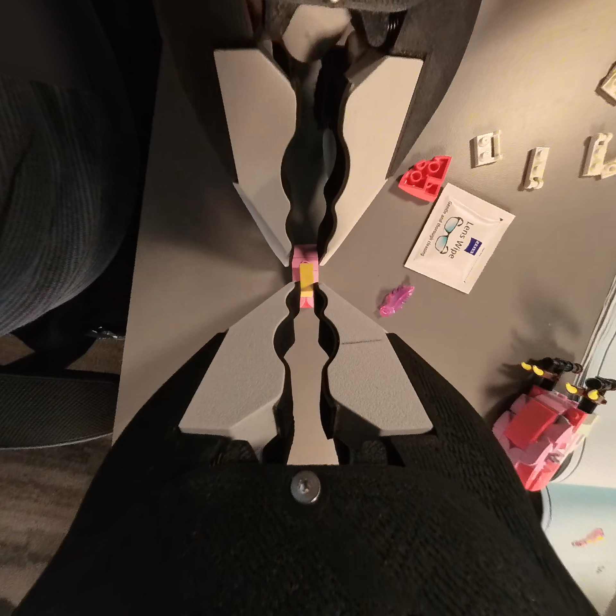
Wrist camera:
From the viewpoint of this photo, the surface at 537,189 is 6.4 in away.
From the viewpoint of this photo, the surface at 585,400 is 6.6 in away.
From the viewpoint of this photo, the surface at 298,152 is 6.1 in away.
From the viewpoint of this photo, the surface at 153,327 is 7.0 in away.
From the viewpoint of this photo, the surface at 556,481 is 8.3 in away.
